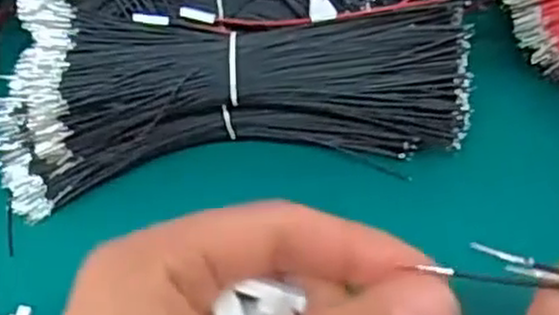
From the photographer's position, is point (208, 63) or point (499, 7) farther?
point (499, 7)

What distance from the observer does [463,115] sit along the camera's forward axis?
0.406 m

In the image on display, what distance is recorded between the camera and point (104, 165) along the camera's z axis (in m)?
0.413

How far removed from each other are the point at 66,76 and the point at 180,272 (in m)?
0.230

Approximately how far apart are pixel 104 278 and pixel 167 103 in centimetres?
22.1

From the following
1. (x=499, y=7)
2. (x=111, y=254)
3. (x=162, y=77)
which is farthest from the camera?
(x=499, y=7)

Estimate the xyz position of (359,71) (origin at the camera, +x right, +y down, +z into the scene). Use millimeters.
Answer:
(40, -44, 396)

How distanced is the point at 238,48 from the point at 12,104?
13.2 centimetres

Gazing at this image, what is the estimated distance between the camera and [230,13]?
0.438 m

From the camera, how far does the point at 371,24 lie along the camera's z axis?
40.6 cm

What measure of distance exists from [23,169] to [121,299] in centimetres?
25.8

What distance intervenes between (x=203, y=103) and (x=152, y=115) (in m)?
0.027

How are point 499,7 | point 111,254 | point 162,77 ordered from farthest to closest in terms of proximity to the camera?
point 499,7
point 162,77
point 111,254

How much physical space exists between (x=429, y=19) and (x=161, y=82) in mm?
143

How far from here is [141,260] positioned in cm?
18.0

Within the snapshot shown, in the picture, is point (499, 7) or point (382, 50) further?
point (499, 7)

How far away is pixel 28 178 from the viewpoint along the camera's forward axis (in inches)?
16.13

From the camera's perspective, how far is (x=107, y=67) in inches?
15.24

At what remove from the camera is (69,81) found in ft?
1.265

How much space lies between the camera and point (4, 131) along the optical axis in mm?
414

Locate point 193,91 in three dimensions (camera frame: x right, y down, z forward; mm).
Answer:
(-44, -34, 390)

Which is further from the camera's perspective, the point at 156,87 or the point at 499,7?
the point at 499,7

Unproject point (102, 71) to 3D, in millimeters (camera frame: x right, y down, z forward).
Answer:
(-90, -44, 386)
